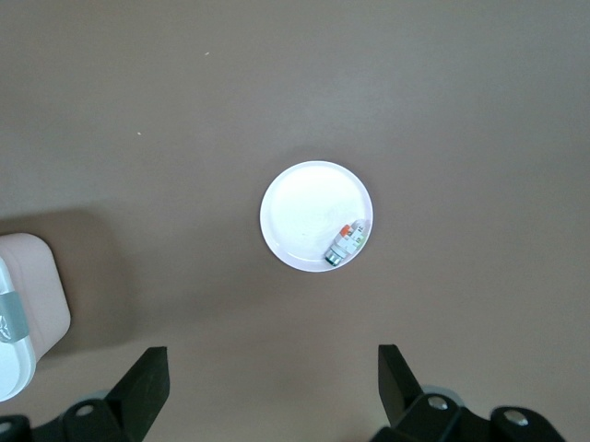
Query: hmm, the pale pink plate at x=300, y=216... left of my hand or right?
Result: Right
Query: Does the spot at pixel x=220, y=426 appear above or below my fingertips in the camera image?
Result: Below
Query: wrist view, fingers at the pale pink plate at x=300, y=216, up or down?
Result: Up
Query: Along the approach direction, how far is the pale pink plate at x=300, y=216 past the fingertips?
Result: 437 millimetres
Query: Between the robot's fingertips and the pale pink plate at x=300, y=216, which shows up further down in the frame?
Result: The robot's fingertips
